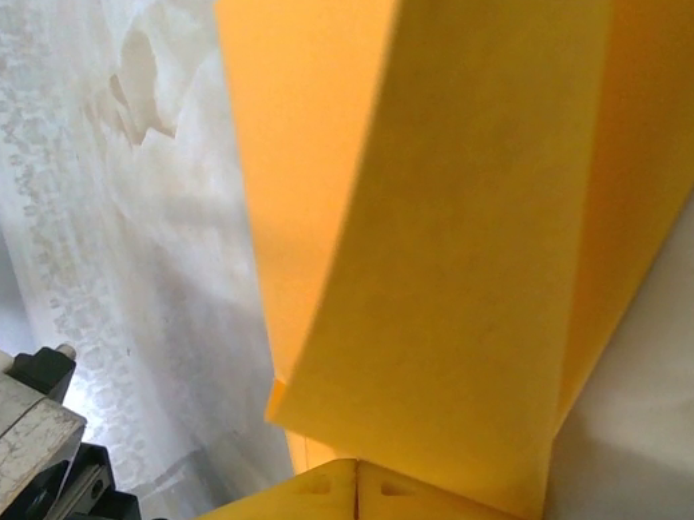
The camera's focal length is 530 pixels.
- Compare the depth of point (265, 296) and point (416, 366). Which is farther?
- point (265, 296)
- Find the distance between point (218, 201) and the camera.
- around 11.8cm
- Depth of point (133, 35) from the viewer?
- around 13.5cm
